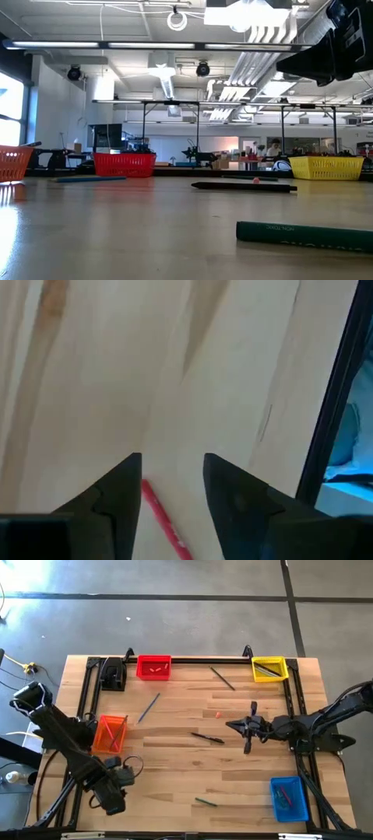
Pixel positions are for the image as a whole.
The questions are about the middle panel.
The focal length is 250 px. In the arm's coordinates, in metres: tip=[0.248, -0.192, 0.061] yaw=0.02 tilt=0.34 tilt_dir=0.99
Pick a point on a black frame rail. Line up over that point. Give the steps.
Black frame rail: pixel (339, 396)
Going straight down, the gripper lands at: (147, 440)
Error right in the picture ~ 0.164 m
Error up in the picture ~ 0.033 m
Picture right, in the arm's axes = (cos(yaw), sin(yaw)) = (cos(0.02), sin(0.02)) = (1.000, 0.020)
Picture up, in the arm's axes = (-sin(yaw), cos(yaw)) = (-0.020, 1.000)
Move = error right * picture right + error up * picture up = 0.164 * (1.000, 0.020) + 0.033 * (-0.020, 1.000) = (0.163, 0.036) m
Goal = tip + move = (0.248, -0.192) + (0.163, 0.036) = (0.411, -0.156) m
Distance to move = sqrt(0.163**2 + 0.036**2) = 0.167 m
Lined up to begin with (within 0.02 m)? 0.167 >= 0.02, so no
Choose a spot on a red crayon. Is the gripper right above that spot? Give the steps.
Red crayon: pixel (160, 521)
Going straight down, the gripper lands at: (147, 440)
Error right in the picture ~ 0.011 m
Error up in the picture ~ -0.064 m
Picture right, in the arm's axes = (cos(yaw), sin(yaw)) = (cos(0.02), sin(0.02)) = (1.000, 0.020)
Picture up, in the arm's axes = (-sin(yaw), cos(yaw)) = (-0.020, 1.000)
Move = error right * picture right + error up * picture up = 0.011 * (1.000, 0.020) + (-0.064) * (-0.020, 1.000) = (0.012, -0.064) m
Goal = tip + move = (0.248, -0.192) + (0.012, -0.064) = (0.260, -0.256) m
Distance to move = sqrt(0.012**2 + (-0.064)**2) = 0.065 m
Lined up (within 0.02 m)? 0.065 >= 0.02, so no
